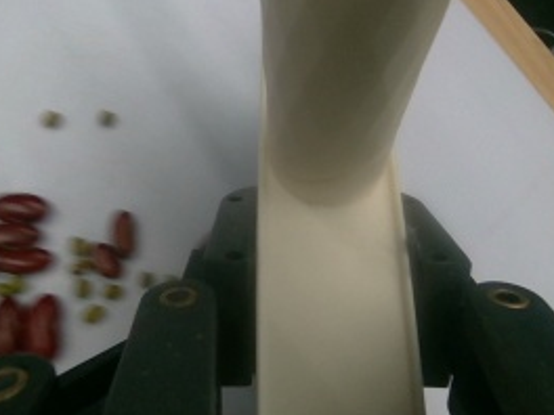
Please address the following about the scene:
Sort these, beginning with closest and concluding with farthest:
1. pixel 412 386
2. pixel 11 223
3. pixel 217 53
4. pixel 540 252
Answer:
1. pixel 412 386
2. pixel 11 223
3. pixel 217 53
4. pixel 540 252

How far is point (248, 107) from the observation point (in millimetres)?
180

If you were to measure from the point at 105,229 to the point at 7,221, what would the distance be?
2.6cm

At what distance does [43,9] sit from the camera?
0.530ft

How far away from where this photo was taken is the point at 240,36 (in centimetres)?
19.5

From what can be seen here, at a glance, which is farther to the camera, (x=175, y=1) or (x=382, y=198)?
(x=175, y=1)

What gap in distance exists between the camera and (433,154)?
0.214 meters

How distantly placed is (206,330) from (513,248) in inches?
7.39

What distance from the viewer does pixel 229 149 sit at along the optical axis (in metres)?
0.169

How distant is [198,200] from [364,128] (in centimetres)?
8.7

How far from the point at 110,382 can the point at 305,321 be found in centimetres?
3.2

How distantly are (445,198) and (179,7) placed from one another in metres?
0.141

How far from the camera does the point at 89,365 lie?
0.068m

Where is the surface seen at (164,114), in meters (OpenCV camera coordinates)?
(-0.040, -0.033, 0.164)

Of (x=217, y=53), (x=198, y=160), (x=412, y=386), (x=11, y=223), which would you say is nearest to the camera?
(x=412, y=386)

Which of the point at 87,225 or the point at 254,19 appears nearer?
the point at 87,225

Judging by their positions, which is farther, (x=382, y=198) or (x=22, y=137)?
(x=22, y=137)

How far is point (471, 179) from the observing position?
21.7 centimetres

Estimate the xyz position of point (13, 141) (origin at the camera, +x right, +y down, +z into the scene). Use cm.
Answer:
(-8.0, -2.0, 13.8)

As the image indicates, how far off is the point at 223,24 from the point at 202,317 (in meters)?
0.159

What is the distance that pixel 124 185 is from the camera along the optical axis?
0.481ft

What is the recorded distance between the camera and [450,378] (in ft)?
0.255

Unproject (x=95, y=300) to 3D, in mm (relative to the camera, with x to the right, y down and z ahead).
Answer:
(-51, 26, 129)
